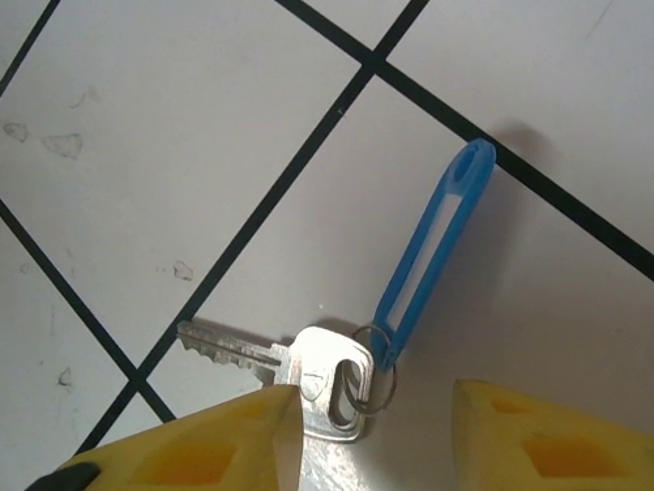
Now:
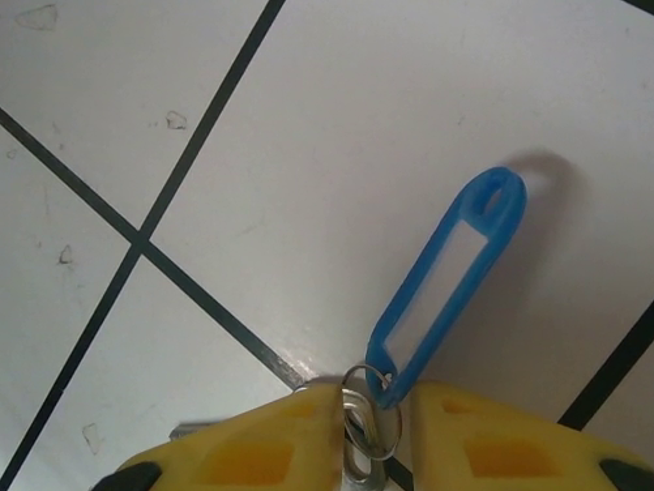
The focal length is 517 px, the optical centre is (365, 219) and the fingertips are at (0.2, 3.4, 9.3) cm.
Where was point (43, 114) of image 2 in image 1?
[59, 236]
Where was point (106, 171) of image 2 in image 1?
[112, 305]
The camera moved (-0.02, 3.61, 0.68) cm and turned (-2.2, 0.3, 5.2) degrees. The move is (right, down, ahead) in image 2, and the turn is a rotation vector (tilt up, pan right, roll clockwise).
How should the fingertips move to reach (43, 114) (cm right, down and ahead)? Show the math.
Same point in image 1: (59, 236)
Lens distortion: small
Corrected for the turn = (59, 236) rotated by (2.2, -0.3, -5.2) degrees = (58, 244)
Shift in y = 244 − 114 = 130 px
Pixels from centre = 244 − 219 = 25 px
Depth = (focal length × move down − pixels from centre × move ahead) ÷ shift = (517 × 3.61 − 25 × 0.68) ÷ 130 = (1866.37 − 17) ÷ 130 = 1849.37 ÷ 130 = 14.2 cm
Right of the camera = (x − centre x) × depth ÷ focal length = (43 − 365) × 14.2 ÷ 517 = -8.8 cm
Down from the camera = (y − centre y) × depth ÷ focal length = (114 − 219) × 14.2 ÷ 517 = -2.9 cm
From the fingertips = (right, down, depth) − fingertips = (-8.8, -2.9, 14.2) − (0.2, 3.4, 9.3) = (-9.0, -6.3, 4.9) cm
Would the fingertips close on that exact spot? no
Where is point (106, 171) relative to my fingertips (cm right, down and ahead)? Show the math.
Same point in image 1: (112, 305)
Lens distortion: small
Corrected for the turn = (112, 305) rotated by (2.2, -0.3, -5.2) degrees = (118, 307)
Shift in y = 307 − 171 = 136 px
Pixels from centre = 307 − 219 = 88 px
Depth = (focal length × move down − pixels from centre × move ahead) ÷ shift = (517 × 3.61 − 88 × 0.68) ÷ 136 = (1866.37 − 59.84) ÷ 136 = 1806.53 ÷ 136 = 13.3 cm
Right of the camera = (x − centre x) × depth ÷ focal length = (106 − 365) × 13.3 ÷ 517 = -6.7 cm
Down from the camera = (y − centre y) × depth ÷ focal length = (171 − 219) × 13.3 ÷ 517 = -1.2 cm
From the fingertips = (right, down, depth) − fingertips = (-6.7, -1.2, 13.3) − (0.2, 3.4, 9.3) = (-6.9, -4.6, 4.0) cm
Would the fingertips close on that exact spot? no
